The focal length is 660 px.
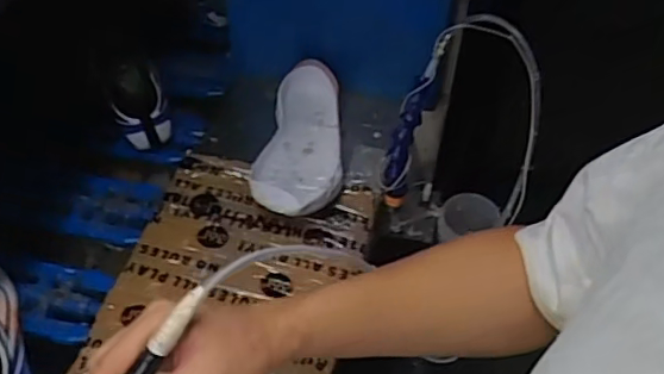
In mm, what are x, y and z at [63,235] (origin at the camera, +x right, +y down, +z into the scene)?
(-328, 58, 787)

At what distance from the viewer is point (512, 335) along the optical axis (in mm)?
475

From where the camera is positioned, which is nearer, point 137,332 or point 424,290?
point 137,332

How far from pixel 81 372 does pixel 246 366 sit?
271mm

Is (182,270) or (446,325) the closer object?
(446,325)

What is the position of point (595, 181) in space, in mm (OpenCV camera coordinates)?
(145, -3, 381)

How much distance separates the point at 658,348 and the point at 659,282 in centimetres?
3.2

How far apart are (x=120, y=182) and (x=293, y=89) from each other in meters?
0.252

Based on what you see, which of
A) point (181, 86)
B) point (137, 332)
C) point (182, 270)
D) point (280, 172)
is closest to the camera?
point (137, 332)

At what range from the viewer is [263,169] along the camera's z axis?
77.2 cm

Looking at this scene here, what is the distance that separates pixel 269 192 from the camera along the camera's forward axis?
70.3 centimetres

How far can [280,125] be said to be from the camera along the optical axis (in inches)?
32.53

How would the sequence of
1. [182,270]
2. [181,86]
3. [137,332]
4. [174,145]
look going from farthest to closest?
[181,86] → [174,145] → [182,270] → [137,332]

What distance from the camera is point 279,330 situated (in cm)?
42.3

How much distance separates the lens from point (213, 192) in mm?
763

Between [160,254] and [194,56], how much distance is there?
0.398m

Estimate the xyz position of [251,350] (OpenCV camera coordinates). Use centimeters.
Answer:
(-5.0, 10.2, 40.7)

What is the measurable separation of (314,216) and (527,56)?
0.911 ft

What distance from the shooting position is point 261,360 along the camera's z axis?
40.9 cm

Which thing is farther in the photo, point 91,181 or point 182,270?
point 91,181

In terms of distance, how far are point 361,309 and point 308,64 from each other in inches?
19.75

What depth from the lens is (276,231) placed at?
2.405 ft

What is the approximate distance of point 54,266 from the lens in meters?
0.734
